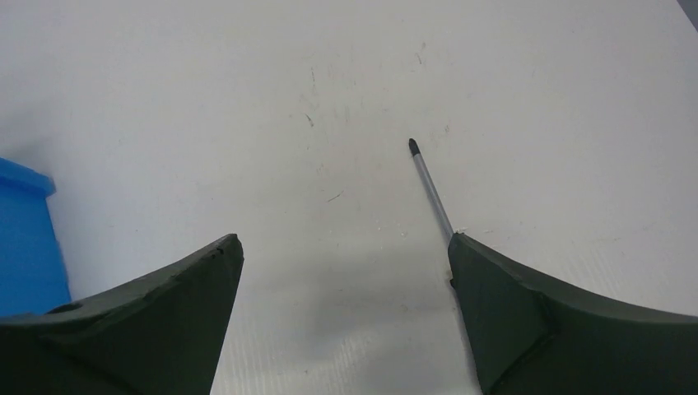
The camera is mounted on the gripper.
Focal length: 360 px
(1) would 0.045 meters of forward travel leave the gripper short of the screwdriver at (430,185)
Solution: yes
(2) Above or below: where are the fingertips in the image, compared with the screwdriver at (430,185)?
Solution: below
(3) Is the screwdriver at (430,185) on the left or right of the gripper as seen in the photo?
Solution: right
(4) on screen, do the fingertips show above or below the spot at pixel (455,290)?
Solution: above
